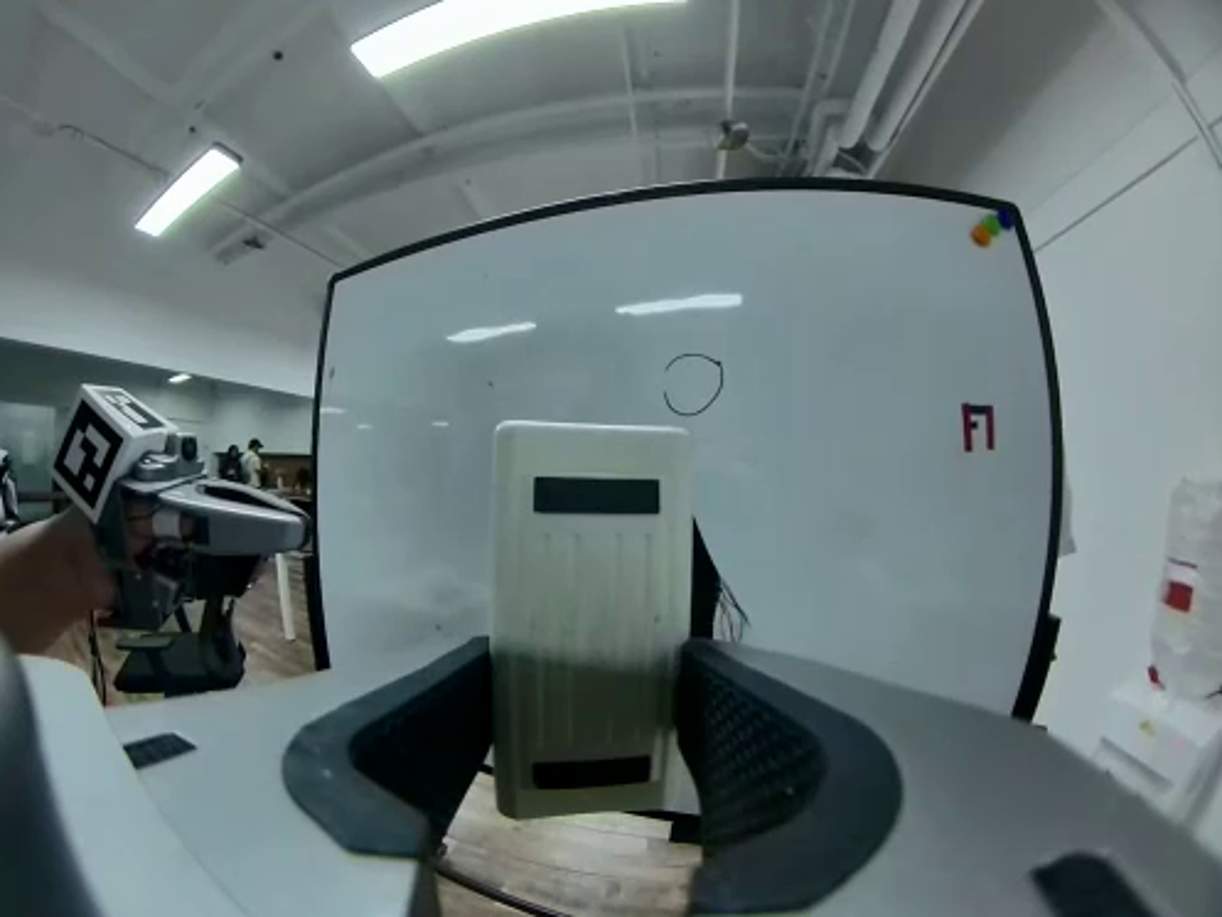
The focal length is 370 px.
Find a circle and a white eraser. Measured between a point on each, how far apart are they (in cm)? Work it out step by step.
Circle: at (694, 387), depth ~ 44.2 cm
White eraser: at (588, 613), depth ~ 9.1 cm
Gap in the image plane ~ 19.1 cm
Depth gap = 44.2 - 9.1 = 35.1 cm
Distance = sqrt(gap in the image plane**2 + depth gap**2) = sqrt(19.1**2 + 35.1**2) = 40.0 cm
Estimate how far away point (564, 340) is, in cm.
49.9
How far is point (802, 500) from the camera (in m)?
0.397
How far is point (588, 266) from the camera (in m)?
0.492
